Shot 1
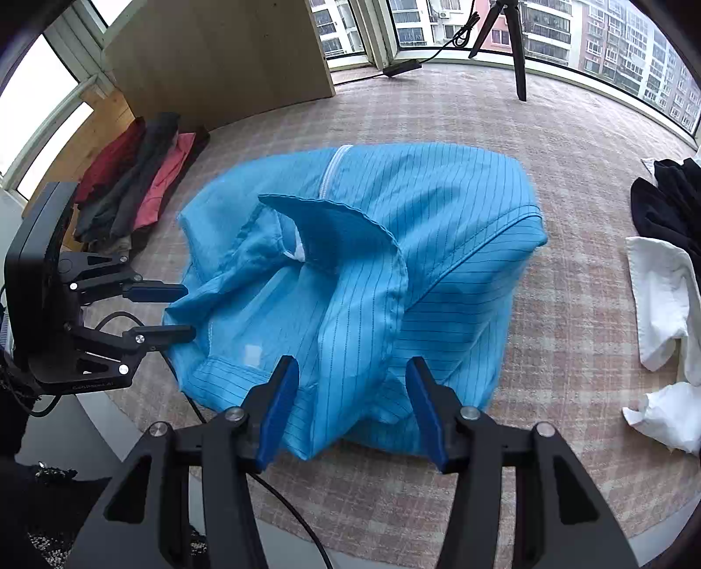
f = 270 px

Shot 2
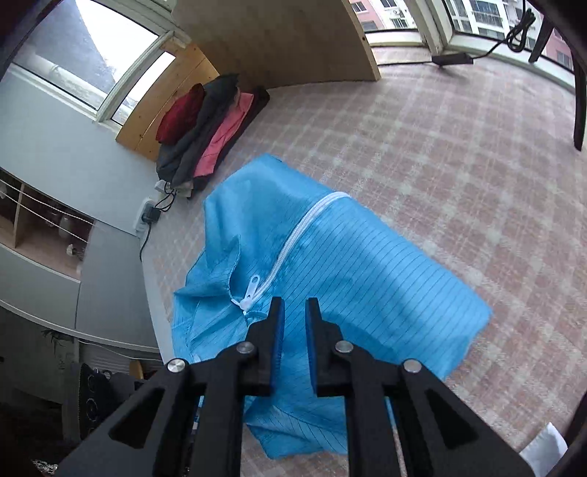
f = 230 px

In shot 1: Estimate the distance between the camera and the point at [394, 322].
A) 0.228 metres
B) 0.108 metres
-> B
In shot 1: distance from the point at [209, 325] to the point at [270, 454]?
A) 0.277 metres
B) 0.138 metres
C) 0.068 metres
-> B
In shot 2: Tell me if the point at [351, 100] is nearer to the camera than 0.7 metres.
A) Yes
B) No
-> A
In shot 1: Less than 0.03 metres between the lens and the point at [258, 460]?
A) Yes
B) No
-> B
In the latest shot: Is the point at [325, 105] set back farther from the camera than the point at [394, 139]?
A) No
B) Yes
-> B
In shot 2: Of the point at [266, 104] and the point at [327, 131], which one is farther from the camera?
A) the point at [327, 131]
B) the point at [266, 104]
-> B
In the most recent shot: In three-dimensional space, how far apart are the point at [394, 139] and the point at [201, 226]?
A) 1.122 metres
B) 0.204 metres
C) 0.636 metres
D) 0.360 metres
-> D
